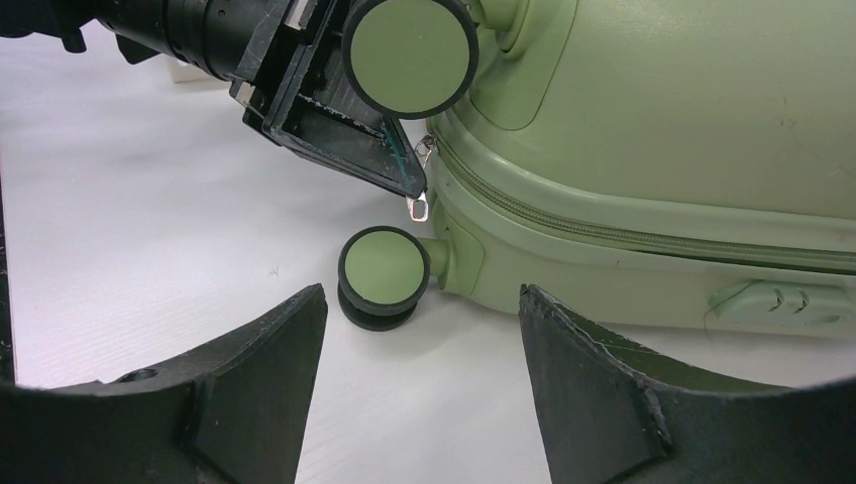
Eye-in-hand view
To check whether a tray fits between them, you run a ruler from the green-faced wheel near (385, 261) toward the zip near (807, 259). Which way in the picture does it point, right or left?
Right.

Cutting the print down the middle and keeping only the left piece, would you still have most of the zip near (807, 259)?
No.

